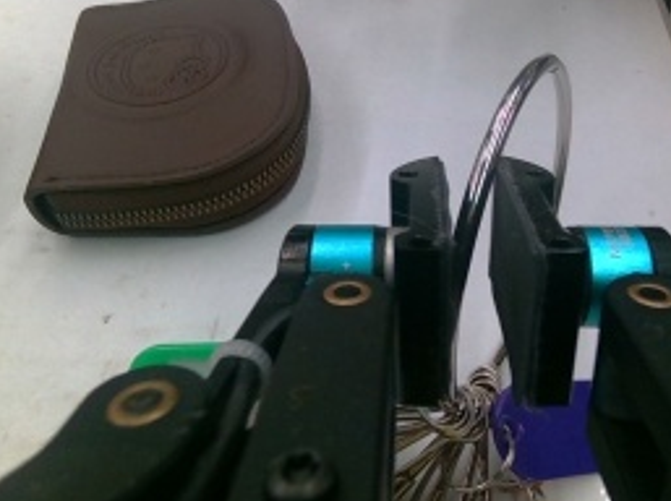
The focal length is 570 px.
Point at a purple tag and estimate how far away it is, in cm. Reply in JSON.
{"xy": [554, 455], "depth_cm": 13.3}
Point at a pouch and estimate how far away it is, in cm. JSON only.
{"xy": [173, 147], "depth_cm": 17.3}
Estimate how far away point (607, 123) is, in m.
0.222
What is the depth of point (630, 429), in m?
0.071
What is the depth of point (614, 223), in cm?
19.2
